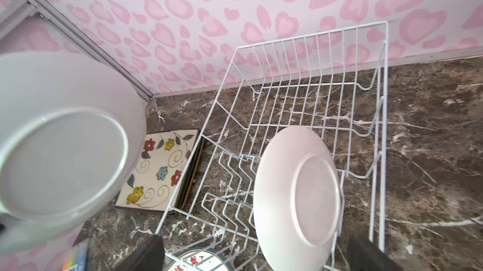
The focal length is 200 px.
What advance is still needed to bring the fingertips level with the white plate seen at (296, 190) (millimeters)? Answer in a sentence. The white plate seen at (296, 190) lies ahead of the gripper tips, along the gripper axis, by 127 millimeters.
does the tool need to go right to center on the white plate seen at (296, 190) Yes
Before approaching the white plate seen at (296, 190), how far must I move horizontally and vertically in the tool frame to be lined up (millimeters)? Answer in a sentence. The in-plane displacement from the gripper axis to the white plate seen at (296, 190) amounts to 55 millimeters to the right and 85 millimeters down.
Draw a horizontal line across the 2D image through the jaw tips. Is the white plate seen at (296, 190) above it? Yes.
